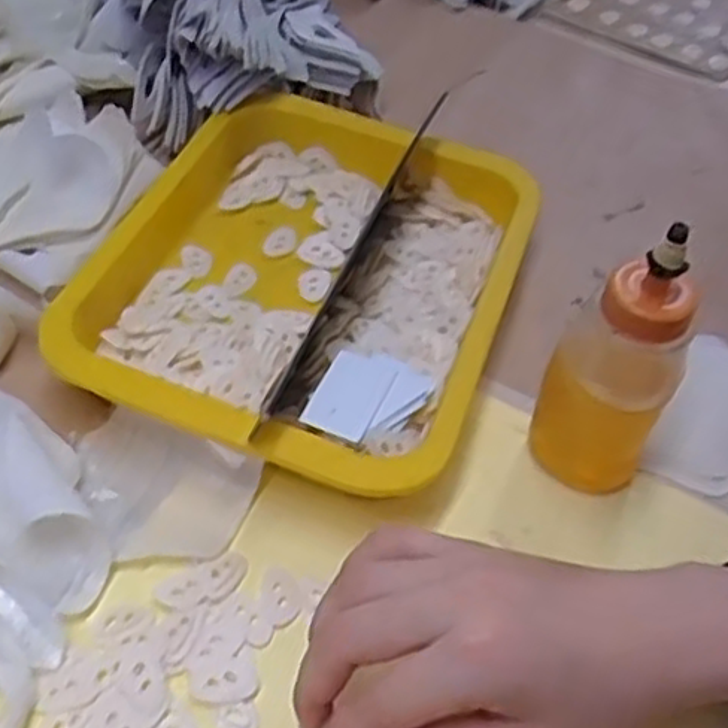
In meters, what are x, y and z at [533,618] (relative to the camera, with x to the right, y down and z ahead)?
(0.055, 0.084, 0.315)

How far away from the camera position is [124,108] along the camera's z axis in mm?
570

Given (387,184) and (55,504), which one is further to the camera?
(387,184)

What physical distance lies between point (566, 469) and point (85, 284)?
244mm

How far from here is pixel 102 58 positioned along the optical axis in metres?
0.574

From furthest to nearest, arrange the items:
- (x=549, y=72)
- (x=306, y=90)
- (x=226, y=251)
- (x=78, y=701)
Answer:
(x=549, y=72) → (x=306, y=90) → (x=226, y=251) → (x=78, y=701)

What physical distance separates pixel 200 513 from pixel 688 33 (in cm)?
67.0

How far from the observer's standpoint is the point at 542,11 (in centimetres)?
82.8

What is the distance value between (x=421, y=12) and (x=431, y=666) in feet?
1.884

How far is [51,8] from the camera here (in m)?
0.634

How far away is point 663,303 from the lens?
14.66 inches

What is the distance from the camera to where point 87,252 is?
1.615ft

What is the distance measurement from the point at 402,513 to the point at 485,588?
0.337 feet

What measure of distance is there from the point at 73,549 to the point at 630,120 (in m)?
0.494

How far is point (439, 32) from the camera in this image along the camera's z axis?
0.715 metres

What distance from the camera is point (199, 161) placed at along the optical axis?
0.525 meters

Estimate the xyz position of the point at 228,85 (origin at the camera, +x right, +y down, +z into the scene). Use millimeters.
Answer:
(-78, -159, 527)

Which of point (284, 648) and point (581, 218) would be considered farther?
point (581, 218)

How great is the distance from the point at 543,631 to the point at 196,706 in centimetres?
13.6

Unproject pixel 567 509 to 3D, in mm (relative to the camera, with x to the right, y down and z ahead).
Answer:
(93, 68, 443)

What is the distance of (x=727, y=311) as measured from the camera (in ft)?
1.771

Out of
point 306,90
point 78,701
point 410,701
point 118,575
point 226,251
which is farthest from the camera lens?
point 306,90

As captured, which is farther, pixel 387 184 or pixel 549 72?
pixel 549 72
